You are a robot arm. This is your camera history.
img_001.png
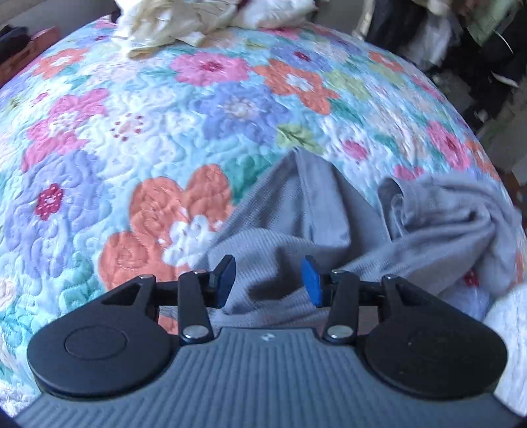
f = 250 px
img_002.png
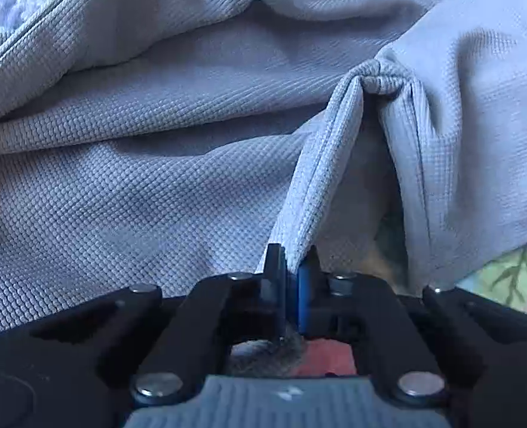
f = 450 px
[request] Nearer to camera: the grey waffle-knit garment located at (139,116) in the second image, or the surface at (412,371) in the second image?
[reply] The surface at (412,371) in the second image
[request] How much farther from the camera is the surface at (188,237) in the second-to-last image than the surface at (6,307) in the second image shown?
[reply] 7.4 centimetres
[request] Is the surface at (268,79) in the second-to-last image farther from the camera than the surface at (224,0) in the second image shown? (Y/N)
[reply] Y
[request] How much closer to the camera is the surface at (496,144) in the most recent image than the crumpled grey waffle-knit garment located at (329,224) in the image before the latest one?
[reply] 5.6 centimetres
